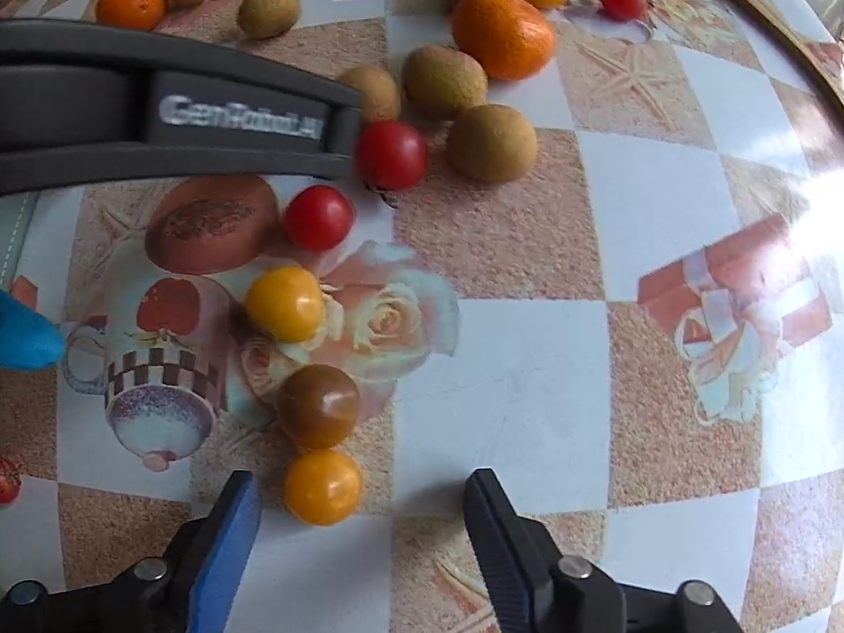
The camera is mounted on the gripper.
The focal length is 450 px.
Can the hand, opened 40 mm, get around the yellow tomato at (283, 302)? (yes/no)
yes

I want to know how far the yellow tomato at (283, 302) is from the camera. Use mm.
118

